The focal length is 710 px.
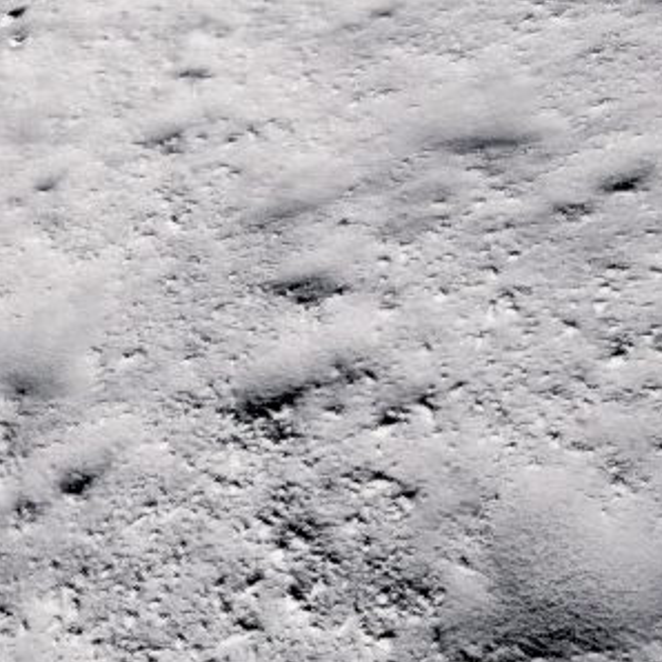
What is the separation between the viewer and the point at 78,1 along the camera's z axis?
419 inches

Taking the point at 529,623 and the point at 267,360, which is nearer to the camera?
the point at 529,623

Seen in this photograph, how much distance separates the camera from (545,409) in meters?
3.71

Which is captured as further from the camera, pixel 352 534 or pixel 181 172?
pixel 181 172

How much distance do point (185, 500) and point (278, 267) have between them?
205 cm

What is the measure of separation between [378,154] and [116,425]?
10.4 feet

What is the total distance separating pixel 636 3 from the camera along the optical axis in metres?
6.35

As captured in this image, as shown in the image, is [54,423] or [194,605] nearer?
[194,605]

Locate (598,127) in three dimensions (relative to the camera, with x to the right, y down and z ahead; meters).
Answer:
(2.02, -1.53, 5.28)

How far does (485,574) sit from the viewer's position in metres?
3.19

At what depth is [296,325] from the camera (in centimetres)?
496

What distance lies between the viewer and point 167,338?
214 inches

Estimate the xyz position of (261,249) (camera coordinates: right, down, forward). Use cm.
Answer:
(-57, -67, 584)

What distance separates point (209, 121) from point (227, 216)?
5.29ft

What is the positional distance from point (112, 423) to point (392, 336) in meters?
2.06

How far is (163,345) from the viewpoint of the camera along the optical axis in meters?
5.39

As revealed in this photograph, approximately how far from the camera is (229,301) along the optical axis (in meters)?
5.48

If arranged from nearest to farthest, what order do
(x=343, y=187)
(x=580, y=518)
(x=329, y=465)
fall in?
(x=580, y=518) → (x=329, y=465) → (x=343, y=187)

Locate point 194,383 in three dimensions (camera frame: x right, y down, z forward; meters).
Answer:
(-0.94, 0.36, 4.95)

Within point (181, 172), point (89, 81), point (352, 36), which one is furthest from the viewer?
point (89, 81)

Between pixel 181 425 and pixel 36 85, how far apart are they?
21.4ft

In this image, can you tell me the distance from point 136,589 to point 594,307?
301cm

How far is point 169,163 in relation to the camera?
7.27 m
